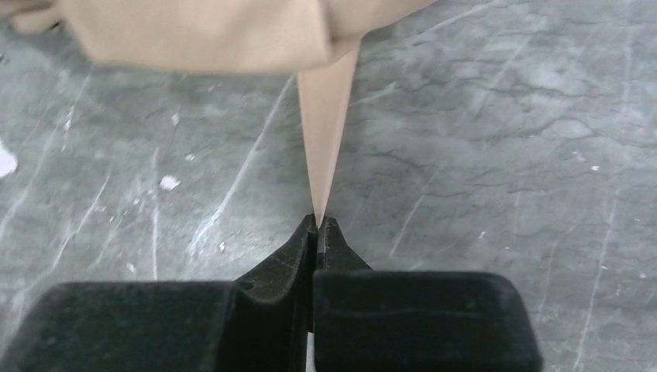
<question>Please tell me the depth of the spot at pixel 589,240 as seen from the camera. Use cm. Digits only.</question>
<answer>15.1</answer>
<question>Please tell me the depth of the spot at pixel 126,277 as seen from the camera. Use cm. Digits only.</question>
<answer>16.0</answer>
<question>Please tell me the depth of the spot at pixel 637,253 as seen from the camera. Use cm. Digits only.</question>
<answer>15.1</answer>
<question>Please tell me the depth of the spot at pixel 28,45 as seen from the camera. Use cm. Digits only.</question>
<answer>14.5</answer>
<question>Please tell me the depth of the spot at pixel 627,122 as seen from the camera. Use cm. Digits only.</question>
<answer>14.3</answer>
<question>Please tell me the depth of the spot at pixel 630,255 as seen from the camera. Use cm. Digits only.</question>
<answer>15.1</answer>
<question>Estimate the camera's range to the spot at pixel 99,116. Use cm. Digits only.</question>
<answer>14.9</answer>
